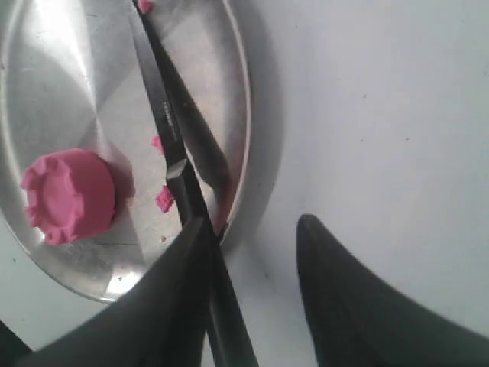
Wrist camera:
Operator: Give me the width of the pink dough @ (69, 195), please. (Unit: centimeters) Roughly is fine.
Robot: My estimate is 6 centimeters.
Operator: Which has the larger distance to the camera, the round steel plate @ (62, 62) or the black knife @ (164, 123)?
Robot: The round steel plate lies farther out.
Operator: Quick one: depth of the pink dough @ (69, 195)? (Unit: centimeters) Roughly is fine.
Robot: Estimated at 25 centimeters.
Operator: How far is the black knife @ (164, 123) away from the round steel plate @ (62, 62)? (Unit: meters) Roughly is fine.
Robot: That's roughly 0.11 meters.
